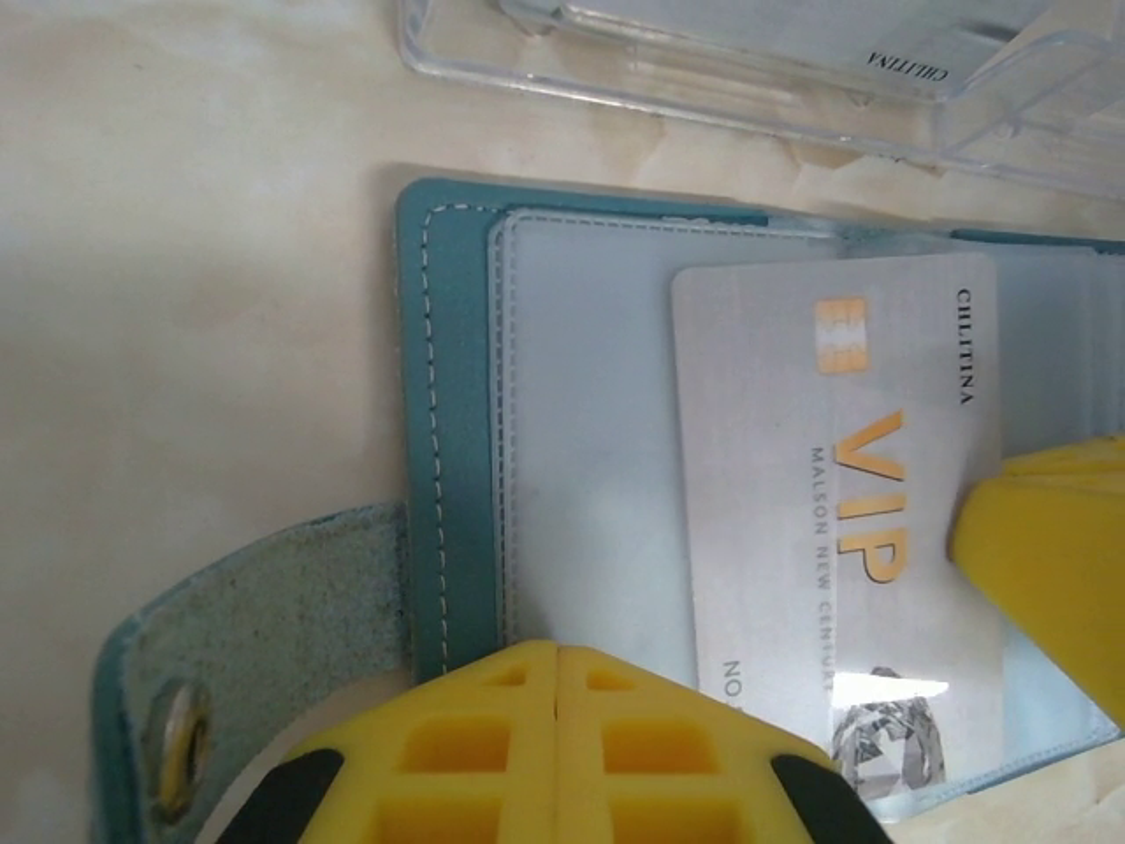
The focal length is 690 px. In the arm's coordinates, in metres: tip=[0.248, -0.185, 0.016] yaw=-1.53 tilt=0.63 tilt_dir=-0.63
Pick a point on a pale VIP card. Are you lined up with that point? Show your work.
Pale VIP card: at (841, 387)
Where the gripper would land if lowered straight down: (540, 668)
Error right in the picture ≈ 0.045 m
Error up in the picture ≈ 0.041 m
Picture right, in the arm's axes = (cos(yaw), sin(yaw)) = (cos(-1.53), sin(-1.53)) = (0.041, -0.999)
Picture up, in the arm's axes = (-sin(yaw), cos(yaw)) = (0.999, 0.041)
Move = error right × picture right + error up × picture up = 0.045 × (0.041, -0.999) + 0.041 × (0.999, 0.041) = (0.043, -0.043) m
New position = tip + move = (0.248, -0.185) + (0.043, -0.043) = (0.291, -0.228) m
Length of the move = √(0.043² + (-0.043)²) = 0.061 m
Lined up (within 0.02 m)? 0.061 ≥ 0.02, so no
